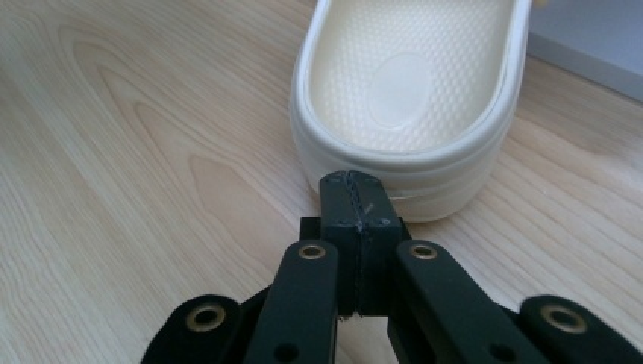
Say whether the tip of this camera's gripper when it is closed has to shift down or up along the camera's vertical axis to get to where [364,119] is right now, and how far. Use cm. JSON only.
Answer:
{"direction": "up", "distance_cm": 3.1}

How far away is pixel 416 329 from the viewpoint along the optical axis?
6.8cm

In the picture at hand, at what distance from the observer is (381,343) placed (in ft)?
0.40

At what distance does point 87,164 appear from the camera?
17.7 cm

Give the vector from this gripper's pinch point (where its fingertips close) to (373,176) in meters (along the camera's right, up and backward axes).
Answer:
(0.008, 0.008, 0.009)

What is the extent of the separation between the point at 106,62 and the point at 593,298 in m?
0.29

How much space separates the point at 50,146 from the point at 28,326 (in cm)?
9.9

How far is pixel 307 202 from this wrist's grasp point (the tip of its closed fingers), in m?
0.04

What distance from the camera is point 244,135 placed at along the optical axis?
17.5 cm

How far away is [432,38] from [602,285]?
4.66 inches

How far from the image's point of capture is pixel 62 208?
0.543ft

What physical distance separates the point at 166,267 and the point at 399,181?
10.9 centimetres

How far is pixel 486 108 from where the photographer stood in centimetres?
9.6

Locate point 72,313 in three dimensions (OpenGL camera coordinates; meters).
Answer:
(-0.106, -0.056, -0.139)

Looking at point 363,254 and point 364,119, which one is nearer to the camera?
point 363,254

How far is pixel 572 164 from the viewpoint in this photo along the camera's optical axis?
0.15 m

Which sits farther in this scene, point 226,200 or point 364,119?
point 226,200

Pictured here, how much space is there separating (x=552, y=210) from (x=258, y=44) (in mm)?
184

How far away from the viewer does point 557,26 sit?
0.579ft

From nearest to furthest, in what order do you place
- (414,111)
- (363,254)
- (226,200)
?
(363,254) < (414,111) < (226,200)

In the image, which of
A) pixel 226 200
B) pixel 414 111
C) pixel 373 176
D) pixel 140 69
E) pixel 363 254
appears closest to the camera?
pixel 363 254

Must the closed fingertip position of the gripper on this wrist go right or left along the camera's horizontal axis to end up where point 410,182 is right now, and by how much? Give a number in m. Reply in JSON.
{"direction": "right", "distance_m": 0.018}

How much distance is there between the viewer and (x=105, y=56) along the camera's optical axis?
221 millimetres

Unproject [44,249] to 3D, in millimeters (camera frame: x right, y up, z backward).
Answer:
(-131, -32, -155)

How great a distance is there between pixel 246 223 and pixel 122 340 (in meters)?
0.07

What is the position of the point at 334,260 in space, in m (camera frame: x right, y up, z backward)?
(0.003, -0.016, -0.068)

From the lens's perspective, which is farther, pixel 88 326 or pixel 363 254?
pixel 88 326
